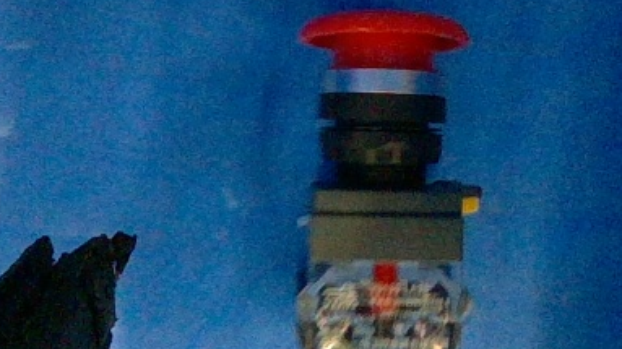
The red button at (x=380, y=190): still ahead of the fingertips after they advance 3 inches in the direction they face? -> no
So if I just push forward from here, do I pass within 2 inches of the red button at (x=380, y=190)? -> yes
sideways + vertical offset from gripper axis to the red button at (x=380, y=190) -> 0.1 inches to the right, 0.9 inches down
